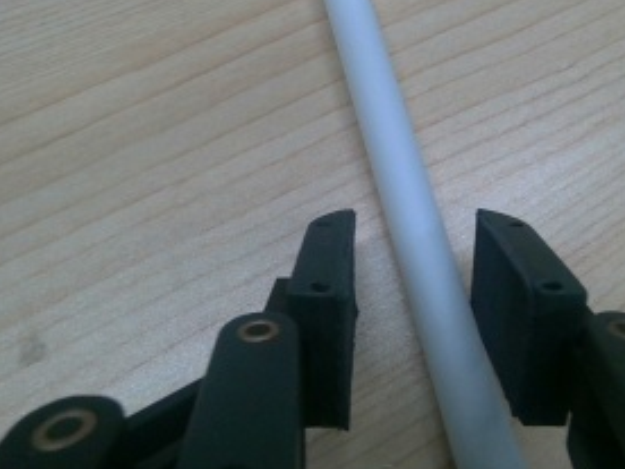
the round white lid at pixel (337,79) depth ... Not visible.
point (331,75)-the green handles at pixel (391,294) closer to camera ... No green handles in this image.
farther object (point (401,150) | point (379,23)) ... Point (379,23).
